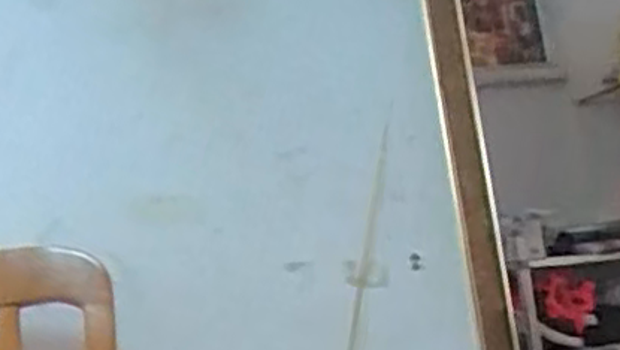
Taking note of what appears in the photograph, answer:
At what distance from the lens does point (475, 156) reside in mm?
1460

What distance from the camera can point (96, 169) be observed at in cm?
131.0

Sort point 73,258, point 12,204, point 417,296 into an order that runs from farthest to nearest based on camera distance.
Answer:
point 417,296
point 12,204
point 73,258

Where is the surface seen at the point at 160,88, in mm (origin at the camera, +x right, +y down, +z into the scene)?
(-214, -123, 1338)

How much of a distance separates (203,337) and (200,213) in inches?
6.59

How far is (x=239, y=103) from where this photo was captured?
52.88 inches

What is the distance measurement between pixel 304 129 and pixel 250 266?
210 millimetres

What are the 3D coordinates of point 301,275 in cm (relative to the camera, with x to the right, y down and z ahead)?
(-1.4, 14.1, 134.7)

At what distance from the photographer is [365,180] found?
4.564 feet

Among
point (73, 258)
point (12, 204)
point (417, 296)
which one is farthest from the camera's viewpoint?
point (417, 296)

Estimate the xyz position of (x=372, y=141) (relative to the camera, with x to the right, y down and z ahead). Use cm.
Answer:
(8.9, -4.9, 138.2)

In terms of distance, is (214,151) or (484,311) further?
(484,311)

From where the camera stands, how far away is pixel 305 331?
1.345 m

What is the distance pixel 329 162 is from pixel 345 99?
0.093m

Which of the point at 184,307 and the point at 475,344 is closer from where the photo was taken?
the point at 184,307

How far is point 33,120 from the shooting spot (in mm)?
1322

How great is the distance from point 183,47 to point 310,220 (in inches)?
12.03

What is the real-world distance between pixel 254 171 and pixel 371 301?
256mm

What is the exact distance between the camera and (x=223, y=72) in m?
1.340

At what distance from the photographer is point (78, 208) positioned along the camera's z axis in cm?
128.5

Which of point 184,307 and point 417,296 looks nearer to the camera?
point 184,307

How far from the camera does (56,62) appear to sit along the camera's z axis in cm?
133.1

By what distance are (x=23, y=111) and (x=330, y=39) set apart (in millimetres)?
453
